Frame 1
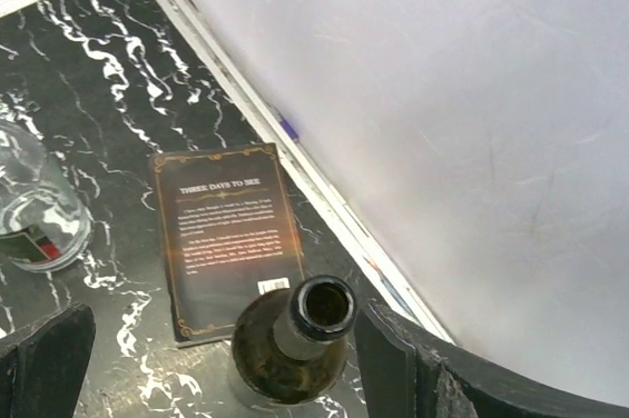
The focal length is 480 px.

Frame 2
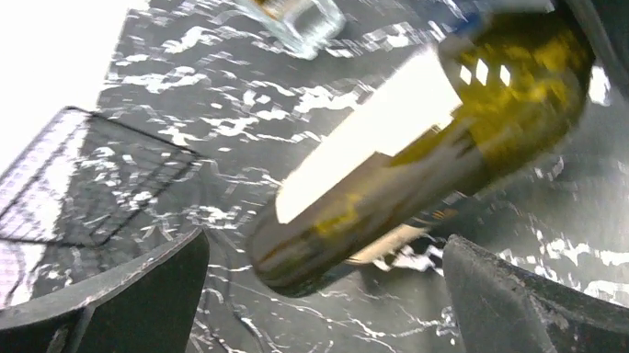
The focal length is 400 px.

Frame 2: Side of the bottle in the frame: right.
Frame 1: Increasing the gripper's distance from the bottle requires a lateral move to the right.
